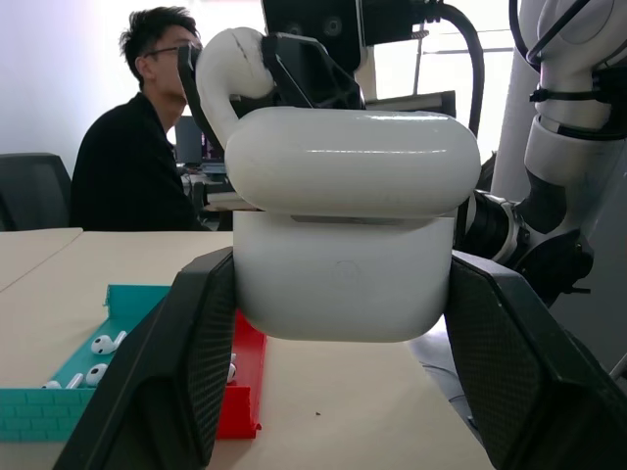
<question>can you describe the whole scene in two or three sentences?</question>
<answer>up close, two dark gripper fingers hold a shiny white rounded case over a light tabletop. behind it are a teal bin with white earbuds in it and a red bin, and a white and black robot arm stands on the right. a person in glasses and dark clothes sits in the background on the left, near bright windows.</answer>
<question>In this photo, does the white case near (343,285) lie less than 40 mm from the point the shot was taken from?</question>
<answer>no</answer>
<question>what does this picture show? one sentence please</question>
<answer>a black gripper is holding a glossy white case with rounded edges above a pale table, with a teal bin and a red bin behind it.</answer>
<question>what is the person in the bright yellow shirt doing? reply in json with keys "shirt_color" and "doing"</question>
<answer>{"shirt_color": "black, not bright yellow", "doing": "sitting in the background, facing to the right"}</answer>
